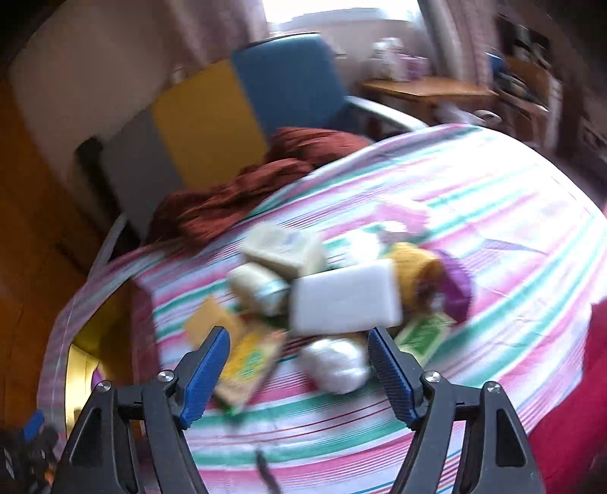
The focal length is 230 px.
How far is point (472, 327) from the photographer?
178mm

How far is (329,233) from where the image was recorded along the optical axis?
322 millimetres

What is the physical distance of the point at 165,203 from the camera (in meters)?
0.413

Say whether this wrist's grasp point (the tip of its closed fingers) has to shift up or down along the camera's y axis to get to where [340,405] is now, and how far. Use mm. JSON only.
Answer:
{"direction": "down", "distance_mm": 89}

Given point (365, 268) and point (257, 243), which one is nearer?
point (365, 268)

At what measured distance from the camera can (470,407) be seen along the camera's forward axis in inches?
2.12

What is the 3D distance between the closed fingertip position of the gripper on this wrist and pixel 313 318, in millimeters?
81

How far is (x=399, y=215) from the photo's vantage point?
269mm

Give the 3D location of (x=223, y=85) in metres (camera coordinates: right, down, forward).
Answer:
(-0.290, -0.694, 0.671)

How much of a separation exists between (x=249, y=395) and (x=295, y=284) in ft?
0.396

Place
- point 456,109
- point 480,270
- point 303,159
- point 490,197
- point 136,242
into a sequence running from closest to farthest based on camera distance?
point 480,270 < point 490,197 < point 303,159 < point 456,109 < point 136,242

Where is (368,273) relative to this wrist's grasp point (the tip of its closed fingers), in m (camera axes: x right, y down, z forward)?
(0.059, -0.030, 0.065)

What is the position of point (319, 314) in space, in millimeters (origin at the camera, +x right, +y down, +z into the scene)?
(19, 44, 207)

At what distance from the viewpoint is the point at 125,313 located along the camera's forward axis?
35.4 cm

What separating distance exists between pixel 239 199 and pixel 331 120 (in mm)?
652

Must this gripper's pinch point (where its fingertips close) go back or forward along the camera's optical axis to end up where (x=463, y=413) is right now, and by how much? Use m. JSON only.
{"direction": "back", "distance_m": 0.074}

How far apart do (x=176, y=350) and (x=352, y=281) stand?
0.244m

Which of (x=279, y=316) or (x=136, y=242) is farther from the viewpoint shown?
(x=136, y=242)

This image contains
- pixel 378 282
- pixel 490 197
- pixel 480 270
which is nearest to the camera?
pixel 378 282

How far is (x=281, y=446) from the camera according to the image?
165 millimetres

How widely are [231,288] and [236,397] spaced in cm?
11.5

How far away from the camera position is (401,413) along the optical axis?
0.066 m

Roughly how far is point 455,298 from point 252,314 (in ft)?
0.698

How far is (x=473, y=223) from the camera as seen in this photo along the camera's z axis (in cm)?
25.1

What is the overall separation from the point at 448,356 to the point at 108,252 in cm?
110.0

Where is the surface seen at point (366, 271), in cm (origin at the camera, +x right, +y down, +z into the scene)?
(5.9, 0.5, 19.6)

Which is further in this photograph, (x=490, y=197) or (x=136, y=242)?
(x=136, y=242)
